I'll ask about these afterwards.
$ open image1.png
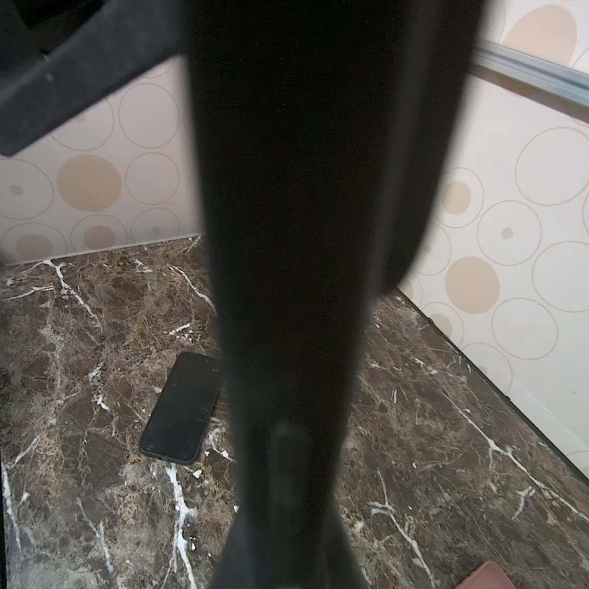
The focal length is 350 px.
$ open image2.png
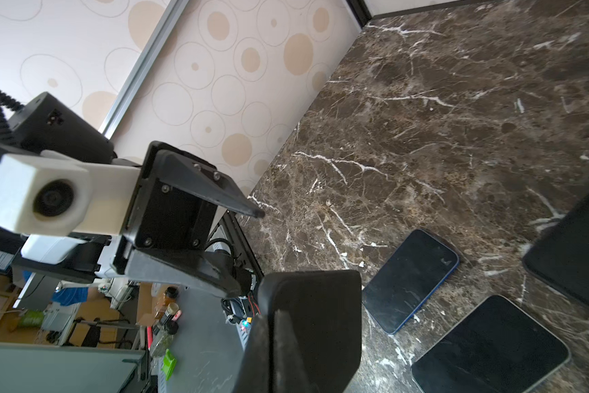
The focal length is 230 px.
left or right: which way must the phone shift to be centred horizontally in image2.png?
left
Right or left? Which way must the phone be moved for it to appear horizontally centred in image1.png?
right
